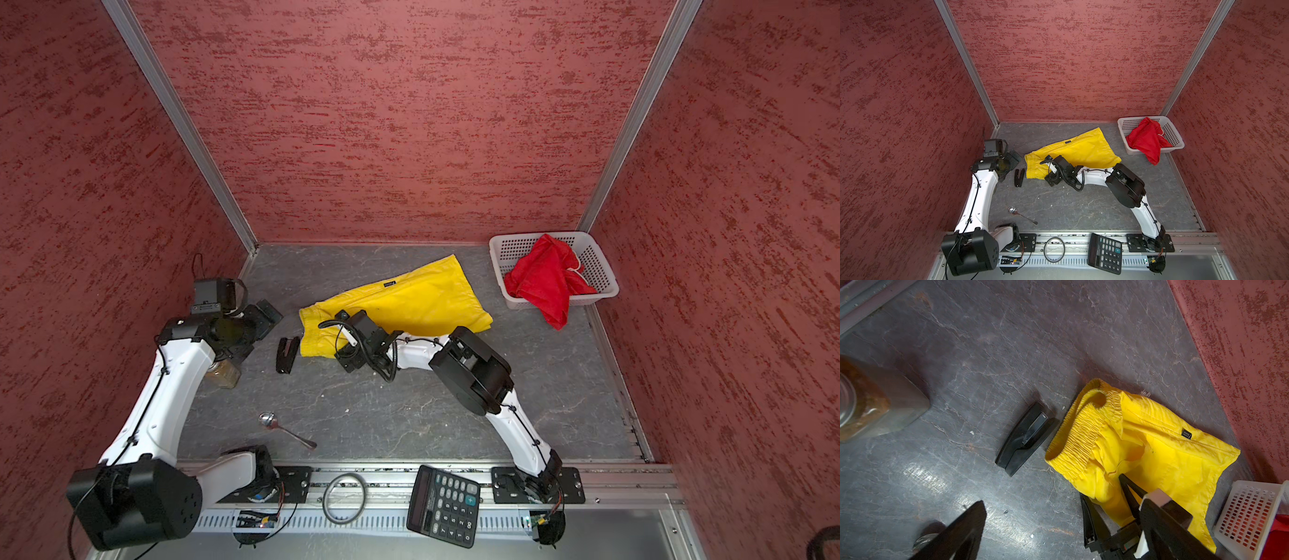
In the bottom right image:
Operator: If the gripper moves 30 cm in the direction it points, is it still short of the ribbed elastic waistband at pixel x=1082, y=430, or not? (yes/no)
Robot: no
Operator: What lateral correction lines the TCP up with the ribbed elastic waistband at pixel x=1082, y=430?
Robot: right: 0.034 m
